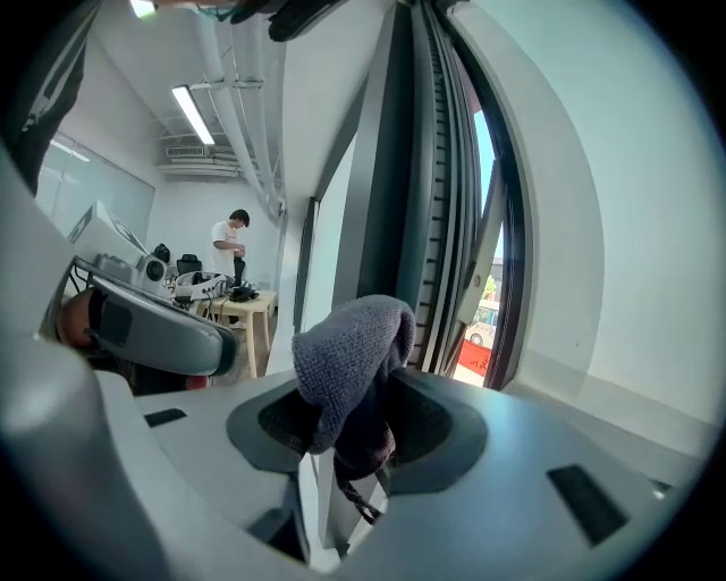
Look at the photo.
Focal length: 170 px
* **camera range gap the wooden table at (243, 309) over the spot at (412, 205) (centimetres):** 87.7
* **distance camera to the spot at (281, 278) (centimetres):** 241.9
* **line length the spot at (412, 205) to the cloth at (354, 364) (centimetres):** 11.2
* **the cloth at (354, 364) range from camera (centimetres):** 7.3
* **distance camera to the spot at (344, 313) (centimetres):** 8.8
* **the spot at (513, 208) camera range (centimetres):** 14.2
